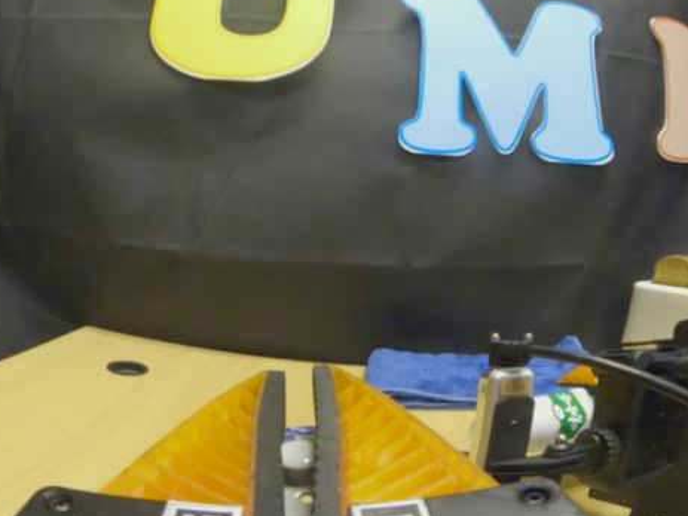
* **viewer distance to the spot at 174,79:** 67.1 cm.
* **range to the spot at 358,46:** 70.0 cm.
* **deeper of the spot at 118,458 and the spot at 231,159:** The spot at 231,159.
* **camera-to-spot at 354,307 distance:** 74.3 cm.
* **direct distance the spot at 174,79–the spot at 550,253:** 69.5 cm.
* **the spot at 262,134 z-depth:** 70.3 cm.
